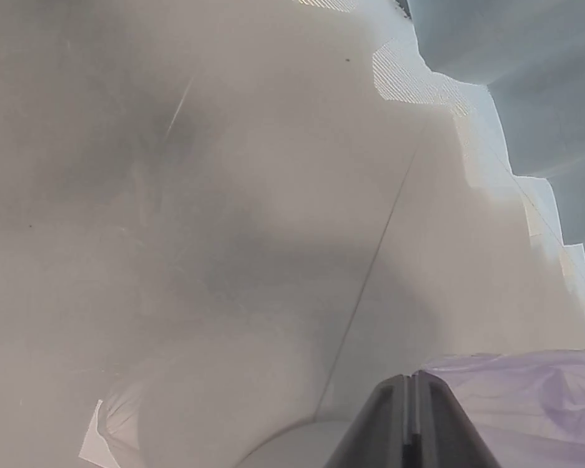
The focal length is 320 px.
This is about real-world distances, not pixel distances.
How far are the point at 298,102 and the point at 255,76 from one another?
4.4 cm

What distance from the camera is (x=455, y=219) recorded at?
354mm

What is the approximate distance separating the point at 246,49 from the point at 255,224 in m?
0.15

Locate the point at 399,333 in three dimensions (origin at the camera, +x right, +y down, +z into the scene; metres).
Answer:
(0.095, 0.095, 0.286)

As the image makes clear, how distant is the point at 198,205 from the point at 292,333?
0.370ft

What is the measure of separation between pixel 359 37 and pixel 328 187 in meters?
0.20

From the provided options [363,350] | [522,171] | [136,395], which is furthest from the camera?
[522,171]

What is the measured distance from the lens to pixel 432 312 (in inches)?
12.17

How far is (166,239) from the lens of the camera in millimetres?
218

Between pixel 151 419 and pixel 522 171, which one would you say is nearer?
pixel 151 419

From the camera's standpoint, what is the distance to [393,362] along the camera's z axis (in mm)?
278

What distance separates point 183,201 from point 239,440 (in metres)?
0.16

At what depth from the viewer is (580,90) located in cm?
28.2

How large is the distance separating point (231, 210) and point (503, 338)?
1.235 feet

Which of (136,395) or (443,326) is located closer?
(136,395)

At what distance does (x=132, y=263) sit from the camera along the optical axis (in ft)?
0.68

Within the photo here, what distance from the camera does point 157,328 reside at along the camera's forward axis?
0.21m

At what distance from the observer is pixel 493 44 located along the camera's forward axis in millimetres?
273

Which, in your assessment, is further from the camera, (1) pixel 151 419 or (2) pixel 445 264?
(2) pixel 445 264

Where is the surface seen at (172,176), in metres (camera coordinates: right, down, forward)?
(-0.083, -0.037, 0.226)

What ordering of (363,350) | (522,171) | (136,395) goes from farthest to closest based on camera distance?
(522,171) → (363,350) → (136,395)

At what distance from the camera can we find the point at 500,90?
371mm

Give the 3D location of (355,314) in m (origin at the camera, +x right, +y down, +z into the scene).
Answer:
(0.051, 0.068, 0.270)
